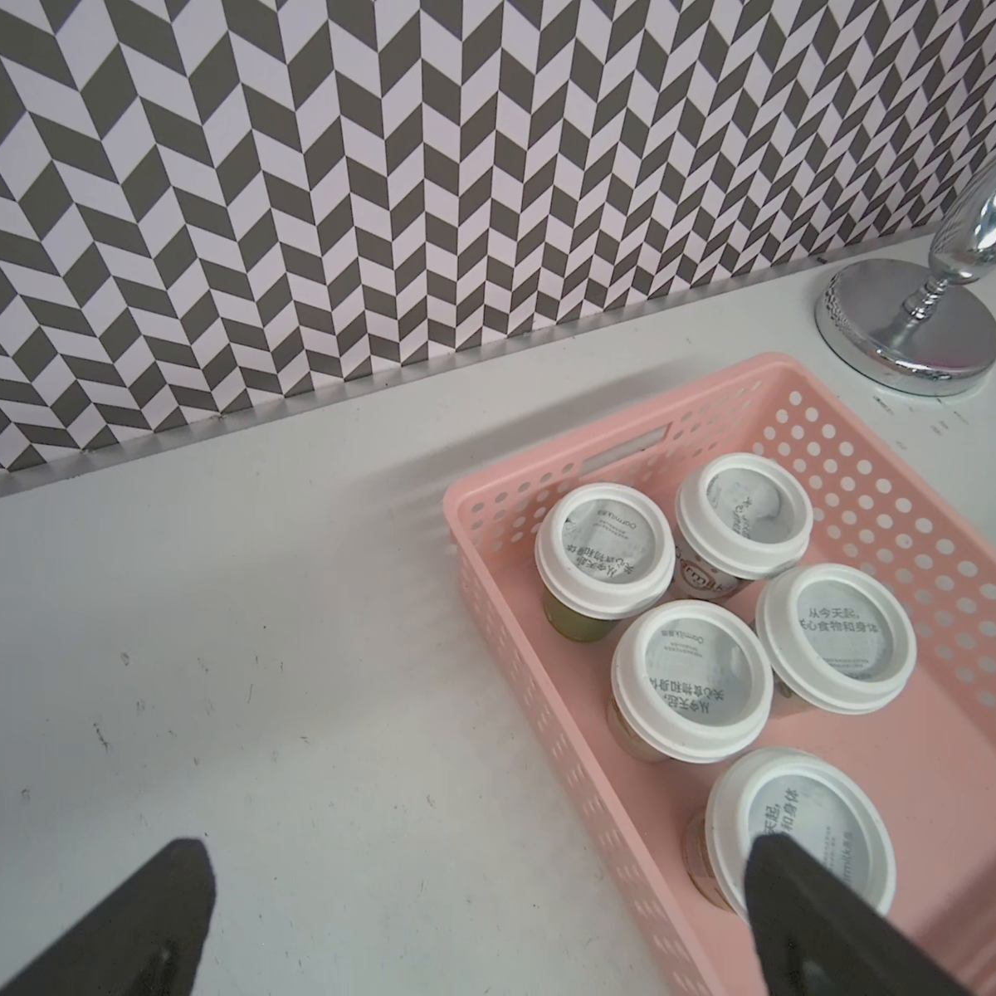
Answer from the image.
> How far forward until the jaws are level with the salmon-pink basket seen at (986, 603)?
About 7.5 in along the axis.
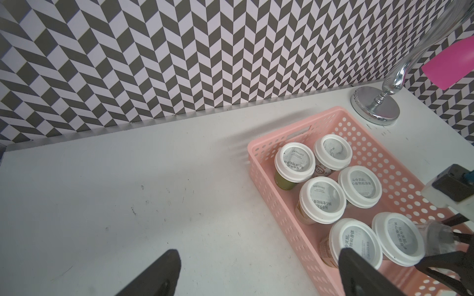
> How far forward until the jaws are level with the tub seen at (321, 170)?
About 8.6 in along the axis.
